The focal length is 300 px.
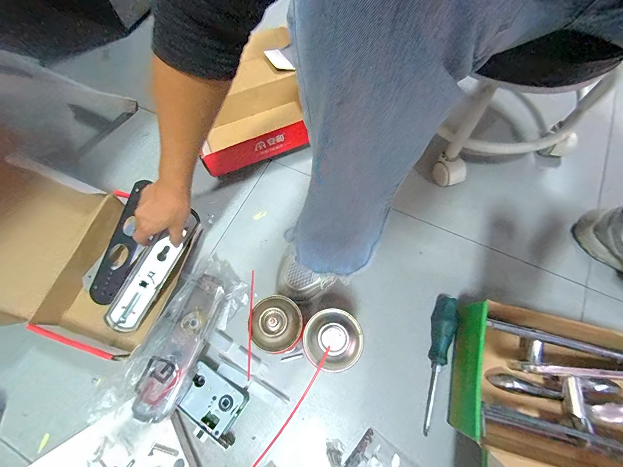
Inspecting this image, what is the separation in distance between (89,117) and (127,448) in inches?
23.08

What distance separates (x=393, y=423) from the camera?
420 mm

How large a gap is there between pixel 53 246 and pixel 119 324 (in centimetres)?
19.6

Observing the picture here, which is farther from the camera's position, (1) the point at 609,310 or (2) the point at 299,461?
(1) the point at 609,310

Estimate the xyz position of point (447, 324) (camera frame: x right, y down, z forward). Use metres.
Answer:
(0.204, 0.137, 0.445)

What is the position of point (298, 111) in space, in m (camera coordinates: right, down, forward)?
(-0.029, -0.272, 0.657)

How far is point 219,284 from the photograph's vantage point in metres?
0.467

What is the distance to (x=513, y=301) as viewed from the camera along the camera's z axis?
0.471 metres

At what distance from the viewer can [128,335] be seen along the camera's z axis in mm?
469

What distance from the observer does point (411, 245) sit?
522 millimetres

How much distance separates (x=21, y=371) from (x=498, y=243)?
808 mm

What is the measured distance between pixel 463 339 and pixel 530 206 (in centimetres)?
31.2

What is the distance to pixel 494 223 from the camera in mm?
533

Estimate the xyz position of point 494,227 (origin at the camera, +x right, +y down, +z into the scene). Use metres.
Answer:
(0.329, -0.011, 0.531)

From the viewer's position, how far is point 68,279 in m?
0.486

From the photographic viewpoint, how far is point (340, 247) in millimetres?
335

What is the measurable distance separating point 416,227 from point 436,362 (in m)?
0.222

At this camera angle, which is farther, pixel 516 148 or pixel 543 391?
pixel 516 148

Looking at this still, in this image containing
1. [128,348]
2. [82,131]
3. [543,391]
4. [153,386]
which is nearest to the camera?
[153,386]

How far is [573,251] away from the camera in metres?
0.515

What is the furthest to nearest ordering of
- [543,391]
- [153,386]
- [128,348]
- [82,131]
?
[82,131], [128,348], [543,391], [153,386]

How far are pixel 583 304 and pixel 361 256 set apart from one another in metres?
0.390

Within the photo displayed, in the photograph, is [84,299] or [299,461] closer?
[299,461]
